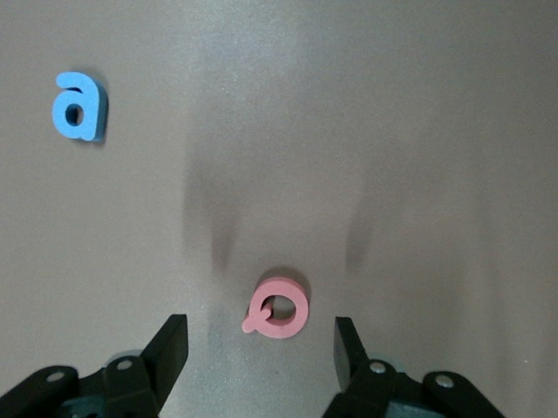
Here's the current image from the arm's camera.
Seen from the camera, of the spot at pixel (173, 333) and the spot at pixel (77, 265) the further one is the spot at pixel (77, 265).
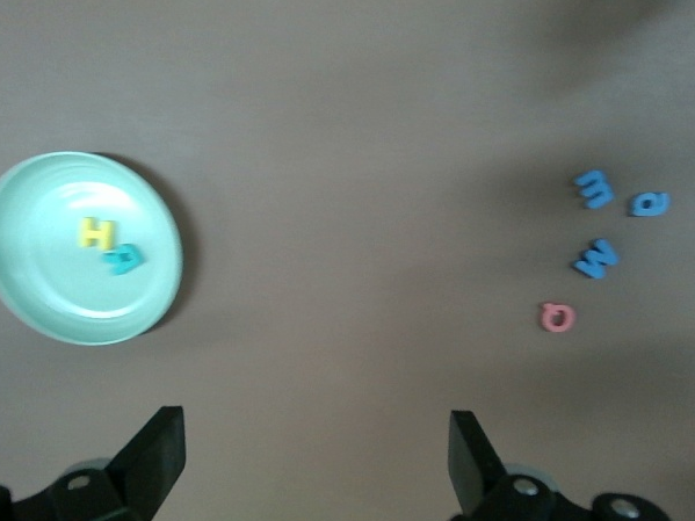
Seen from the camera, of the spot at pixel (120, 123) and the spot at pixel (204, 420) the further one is the spot at pixel (204, 420).
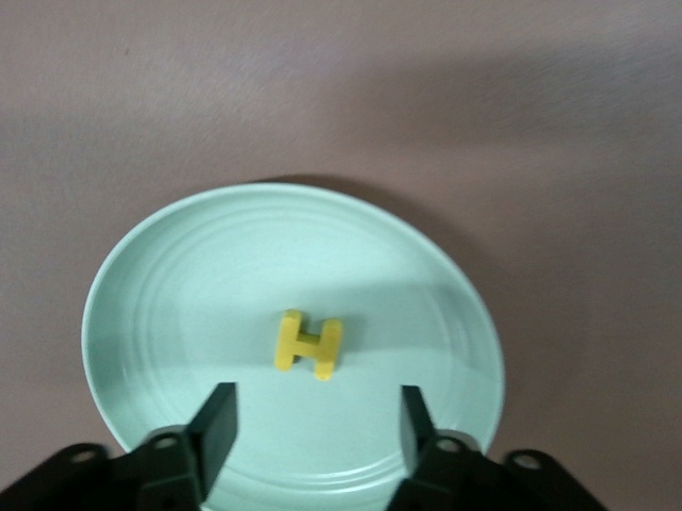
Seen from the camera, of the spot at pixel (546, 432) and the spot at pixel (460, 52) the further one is the spot at pixel (546, 432).
